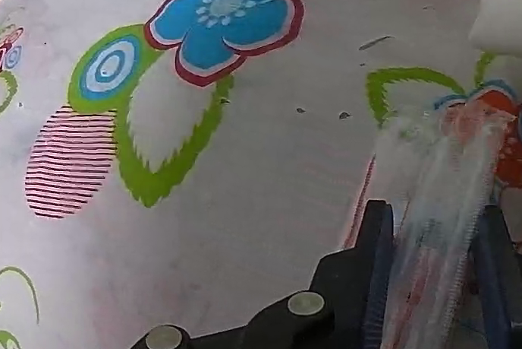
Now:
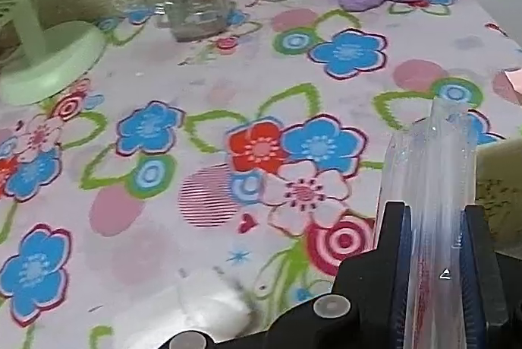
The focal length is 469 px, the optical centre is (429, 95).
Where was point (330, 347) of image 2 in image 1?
on the gripper
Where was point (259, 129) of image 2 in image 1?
out of view
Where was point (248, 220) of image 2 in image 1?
out of view
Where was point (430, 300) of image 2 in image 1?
moved
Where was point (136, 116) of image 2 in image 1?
out of view
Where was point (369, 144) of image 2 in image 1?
out of view
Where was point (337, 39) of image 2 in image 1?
out of view
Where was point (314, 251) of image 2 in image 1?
out of view
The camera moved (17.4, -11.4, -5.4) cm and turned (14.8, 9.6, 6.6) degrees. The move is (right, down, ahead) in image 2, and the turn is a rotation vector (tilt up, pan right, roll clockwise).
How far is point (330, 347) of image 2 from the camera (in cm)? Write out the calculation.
Same point in image 1: it moves with the camera, so can't triangulate
Depth: about 6.7 cm
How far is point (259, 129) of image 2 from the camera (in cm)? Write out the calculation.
Same point in image 1: out of view, so can't triangulate
Depth: about 38.8 cm
